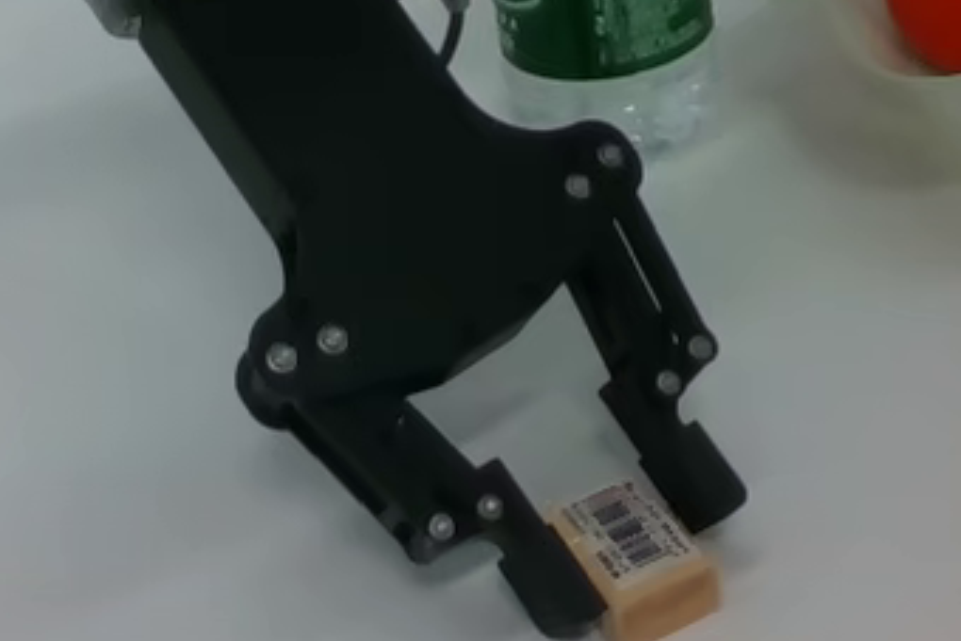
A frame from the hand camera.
**Question:** Estimate depth: the eraser. Answer in cm. No need to be exact. Write numbers in words.
**Answer:** thirty-two centimetres

**Question:** Estimate the eraser's real width, not how big it looks in the image. Answer in cm. No need to be exact. Write numbers in words.
**Answer:** two centimetres

**Question:** Please estimate the real-world length of the eraser, taking its longest visible dimension. Answer in cm. No need to be exact. Write numbers in words.
**Answer:** three centimetres

